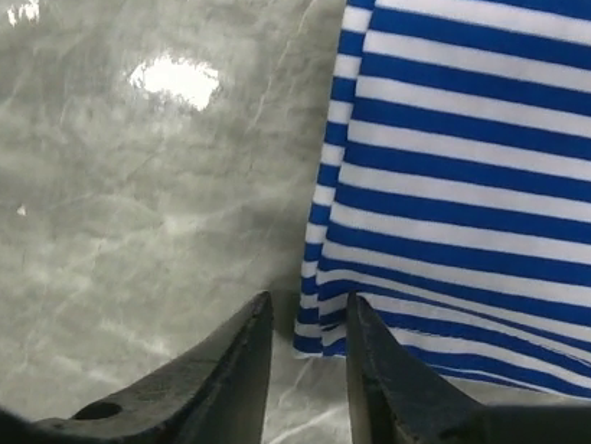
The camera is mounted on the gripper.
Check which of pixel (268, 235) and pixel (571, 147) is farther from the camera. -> pixel (268, 235)
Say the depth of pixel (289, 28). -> 13 centimeters
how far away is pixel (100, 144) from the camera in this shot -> 14 centimeters
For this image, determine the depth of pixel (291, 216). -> 14 centimeters
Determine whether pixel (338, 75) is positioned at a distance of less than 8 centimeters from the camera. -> no
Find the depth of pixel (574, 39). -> 12 centimeters
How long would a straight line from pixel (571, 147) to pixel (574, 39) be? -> 2 centimeters
